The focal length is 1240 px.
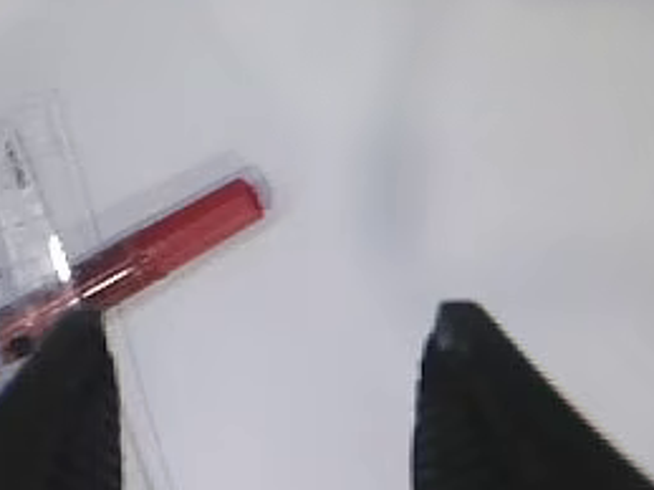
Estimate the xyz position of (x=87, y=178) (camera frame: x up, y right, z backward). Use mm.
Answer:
(18, -64, -327)

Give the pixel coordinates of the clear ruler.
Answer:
(16, 221)

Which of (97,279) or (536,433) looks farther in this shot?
(97,279)

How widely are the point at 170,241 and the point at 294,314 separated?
0.123 feet

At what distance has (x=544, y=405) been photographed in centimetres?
10.0

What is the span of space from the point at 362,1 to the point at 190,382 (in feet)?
0.36

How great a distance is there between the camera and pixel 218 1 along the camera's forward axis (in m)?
0.32

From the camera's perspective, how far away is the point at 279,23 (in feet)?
1.04

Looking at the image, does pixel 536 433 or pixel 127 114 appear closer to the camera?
pixel 536 433

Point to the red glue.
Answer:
[188,231]

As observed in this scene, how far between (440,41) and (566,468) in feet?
0.76

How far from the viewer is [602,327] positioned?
31.6 centimetres

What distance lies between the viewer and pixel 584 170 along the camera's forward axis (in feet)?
1.02

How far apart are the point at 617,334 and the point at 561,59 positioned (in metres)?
0.07

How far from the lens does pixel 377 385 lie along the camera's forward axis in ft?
1.06

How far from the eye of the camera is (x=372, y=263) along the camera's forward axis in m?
0.32

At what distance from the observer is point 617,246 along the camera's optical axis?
1.027 ft

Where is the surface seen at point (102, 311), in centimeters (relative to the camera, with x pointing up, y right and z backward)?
(-1.7, -5.8, -32.4)

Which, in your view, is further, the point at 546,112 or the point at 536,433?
the point at 546,112
